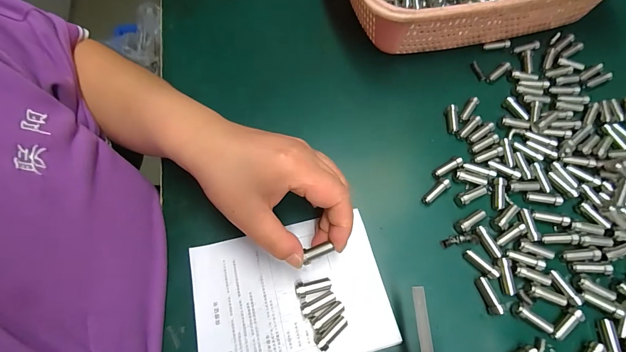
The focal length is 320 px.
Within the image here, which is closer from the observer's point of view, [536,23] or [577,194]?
[577,194]

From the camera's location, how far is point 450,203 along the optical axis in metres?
0.27

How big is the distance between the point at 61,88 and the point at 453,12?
0.31 metres

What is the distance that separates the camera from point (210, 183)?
20.9 cm

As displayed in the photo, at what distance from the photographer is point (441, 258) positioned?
0.841 ft

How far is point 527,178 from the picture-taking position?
0.901 feet

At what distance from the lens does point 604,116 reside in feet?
0.99

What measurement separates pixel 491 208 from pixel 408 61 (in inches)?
6.60

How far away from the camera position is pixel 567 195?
0.894 ft

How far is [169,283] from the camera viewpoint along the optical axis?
0.800 feet

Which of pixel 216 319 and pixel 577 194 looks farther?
pixel 577 194

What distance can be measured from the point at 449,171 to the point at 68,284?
28.5 centimetres

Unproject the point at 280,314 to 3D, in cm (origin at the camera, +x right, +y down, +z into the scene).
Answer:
(-2.4, 10.2, 23.6)

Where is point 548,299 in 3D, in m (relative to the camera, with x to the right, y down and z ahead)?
(0.174, 0.091, 0.236)

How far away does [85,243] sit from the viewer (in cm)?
20.2

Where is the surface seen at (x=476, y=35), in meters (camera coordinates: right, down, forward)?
(0.164, -0.141, 0.321)

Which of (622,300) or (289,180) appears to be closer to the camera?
(289,180)

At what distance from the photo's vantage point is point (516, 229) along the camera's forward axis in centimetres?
25.6

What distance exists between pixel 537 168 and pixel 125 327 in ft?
1.11

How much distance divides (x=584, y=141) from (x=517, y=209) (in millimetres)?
101

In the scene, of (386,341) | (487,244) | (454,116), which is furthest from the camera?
(454,116)

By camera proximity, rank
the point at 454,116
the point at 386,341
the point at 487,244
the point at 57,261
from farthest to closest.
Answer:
the point at 454,116, the point at 487,244, the point at 386,341, the point at 57,261

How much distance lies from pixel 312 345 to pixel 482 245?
155mm
